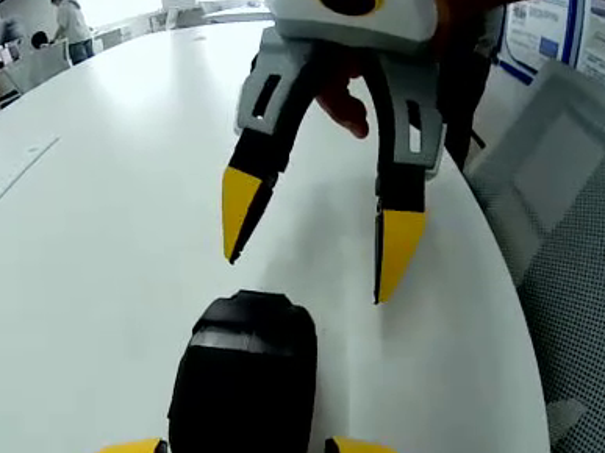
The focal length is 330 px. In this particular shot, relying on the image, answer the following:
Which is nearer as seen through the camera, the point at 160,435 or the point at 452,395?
the point at 160,435

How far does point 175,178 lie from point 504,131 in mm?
351

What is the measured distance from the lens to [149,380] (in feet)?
0.512

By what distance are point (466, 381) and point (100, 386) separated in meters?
0.222

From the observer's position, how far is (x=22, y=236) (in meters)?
0.242

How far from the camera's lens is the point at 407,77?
5.86 inches

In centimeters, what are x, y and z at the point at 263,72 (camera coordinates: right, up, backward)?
(-1.8, 8.2, -16.0)

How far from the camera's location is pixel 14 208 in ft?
0.917

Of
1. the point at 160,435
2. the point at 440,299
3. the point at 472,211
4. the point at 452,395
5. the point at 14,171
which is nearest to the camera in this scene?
the point at 160,435

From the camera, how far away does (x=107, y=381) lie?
151 millimetres

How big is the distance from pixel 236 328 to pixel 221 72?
66.9 cm

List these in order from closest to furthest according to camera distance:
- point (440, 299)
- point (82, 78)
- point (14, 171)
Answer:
1. point (440, 299)
2. point (14, 171)
3. point (82, 78)

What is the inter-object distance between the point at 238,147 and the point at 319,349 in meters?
0.121

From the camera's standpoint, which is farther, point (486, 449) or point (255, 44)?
point (255, 44)

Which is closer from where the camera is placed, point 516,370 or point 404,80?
point 404,80

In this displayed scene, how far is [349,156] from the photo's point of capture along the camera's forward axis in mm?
354

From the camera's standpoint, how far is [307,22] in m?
0.135

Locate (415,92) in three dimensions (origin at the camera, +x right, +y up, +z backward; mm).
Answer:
(57, 68, -149)

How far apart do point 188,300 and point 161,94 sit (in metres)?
0.478

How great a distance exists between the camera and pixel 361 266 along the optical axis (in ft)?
0.767

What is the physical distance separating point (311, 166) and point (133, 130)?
10.37 inches

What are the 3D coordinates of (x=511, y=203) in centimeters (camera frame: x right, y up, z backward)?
(22.3, 3.5, -30.1)

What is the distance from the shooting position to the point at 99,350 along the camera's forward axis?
166mm
